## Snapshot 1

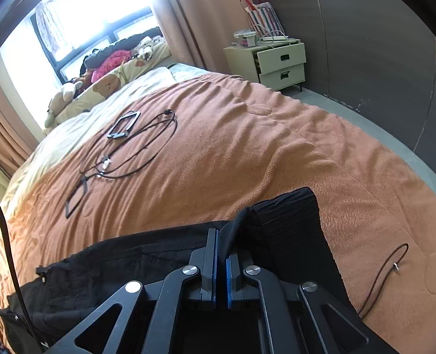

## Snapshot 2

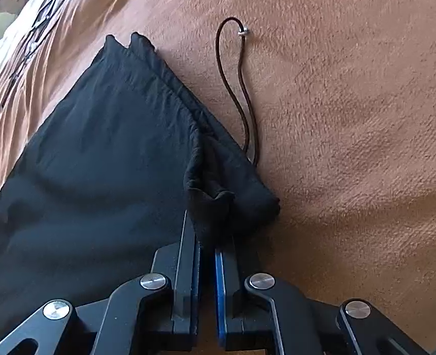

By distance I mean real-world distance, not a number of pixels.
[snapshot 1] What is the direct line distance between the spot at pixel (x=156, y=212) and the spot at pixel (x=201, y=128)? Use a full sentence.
The 3D distance between the spot at pixel (x=156, y=212) and the spot at pixel (x=201, y=128) comes to 145 mm.
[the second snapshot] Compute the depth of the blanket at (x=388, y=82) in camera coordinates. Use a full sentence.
The distance from the camera to the blanket at (x=388, y=82) is 152 mm.
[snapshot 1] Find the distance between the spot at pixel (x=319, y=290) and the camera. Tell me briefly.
The depth of the spot at pixel (x=319, y=290) is 61 mm.
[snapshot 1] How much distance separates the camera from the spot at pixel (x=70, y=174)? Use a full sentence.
The camera sees the spot at pixel (x=70, y=174) at a depth of 403 mm.
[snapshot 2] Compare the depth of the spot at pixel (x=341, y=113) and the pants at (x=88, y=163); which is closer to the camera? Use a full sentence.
Comparing the spot at pixel (x=341, y=113) with the pants at (x=88, y=163), the nearer to the camera is the spot at pixel (x=341, y=113).
